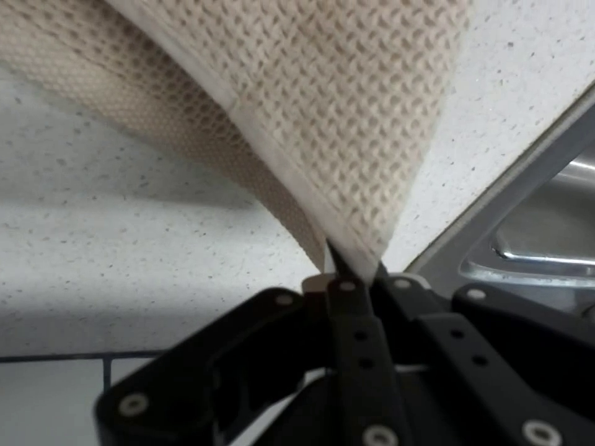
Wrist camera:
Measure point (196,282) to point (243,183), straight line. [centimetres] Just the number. 10.2
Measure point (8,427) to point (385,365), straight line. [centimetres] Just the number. 26.9
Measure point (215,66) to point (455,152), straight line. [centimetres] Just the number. 15.4
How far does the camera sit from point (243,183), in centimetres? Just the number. 19.2
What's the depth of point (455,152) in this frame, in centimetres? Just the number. 24.3
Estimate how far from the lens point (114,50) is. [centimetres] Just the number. 14.4
